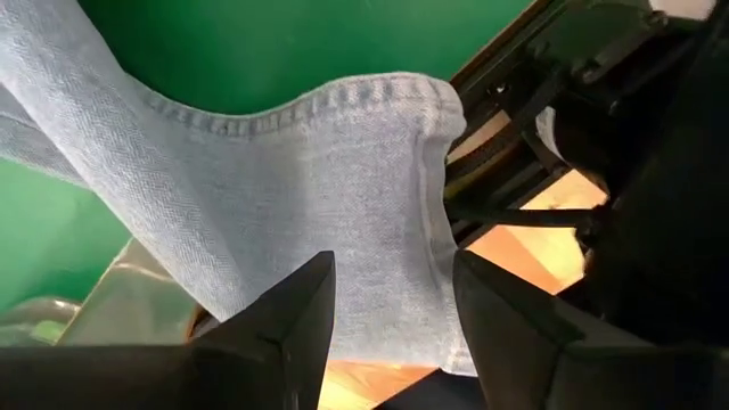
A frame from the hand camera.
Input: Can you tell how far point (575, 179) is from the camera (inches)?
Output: 8.1 inches
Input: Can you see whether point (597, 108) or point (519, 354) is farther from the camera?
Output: Point (597, 108)
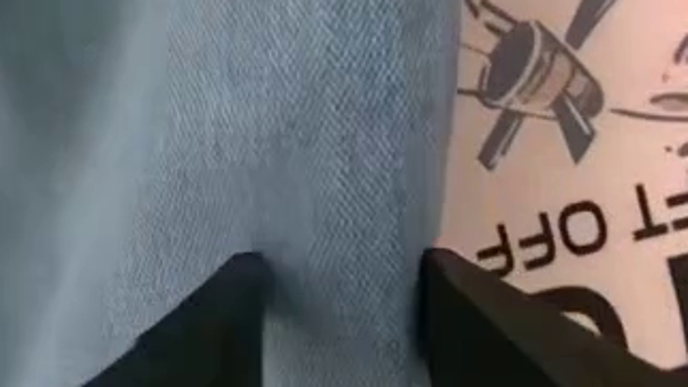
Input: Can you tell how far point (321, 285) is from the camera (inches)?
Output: 4.2 inches
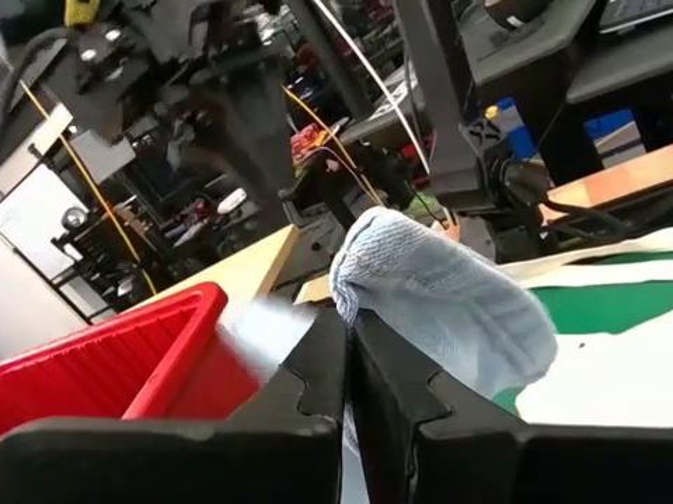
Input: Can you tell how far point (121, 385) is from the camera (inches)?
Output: 18.0 inches
